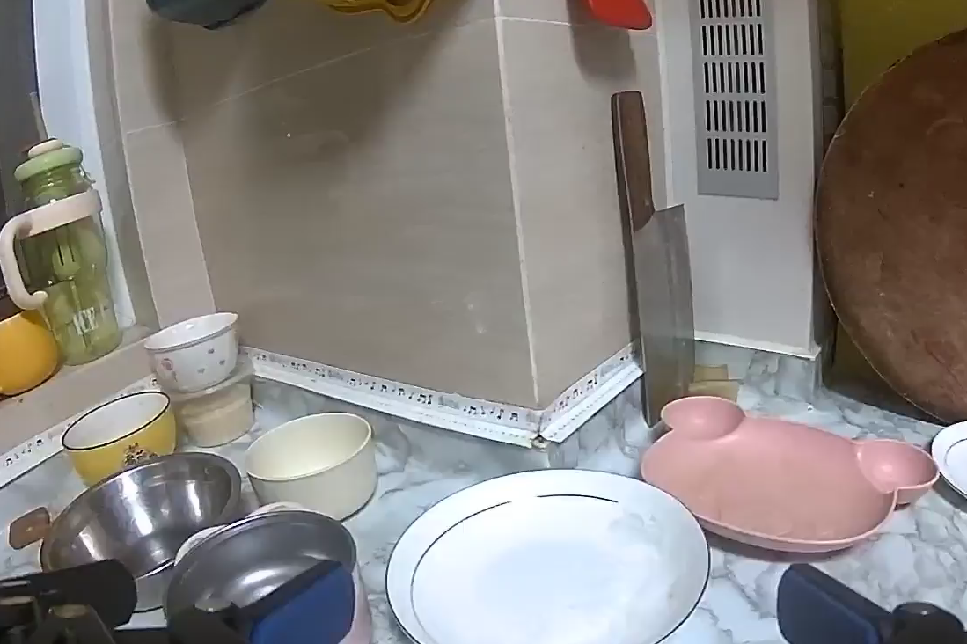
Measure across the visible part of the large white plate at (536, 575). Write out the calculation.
True size ≈ 19.9 cm
Edges: (387, 575), (707, 575)
Size in the image = 707 - 387 = 320 px
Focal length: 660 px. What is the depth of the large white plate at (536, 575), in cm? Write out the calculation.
Distance = focal length · true size / size in the image = 660 · 19.9 / 320 = 41.0 cm
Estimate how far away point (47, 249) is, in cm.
52.9
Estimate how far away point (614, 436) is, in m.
0.575
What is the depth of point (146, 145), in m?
0.585
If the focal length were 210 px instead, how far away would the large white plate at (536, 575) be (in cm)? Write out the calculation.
Distance = focal length · true size / size in the image = 210 · 19.9 / 320 = 13.1 cm
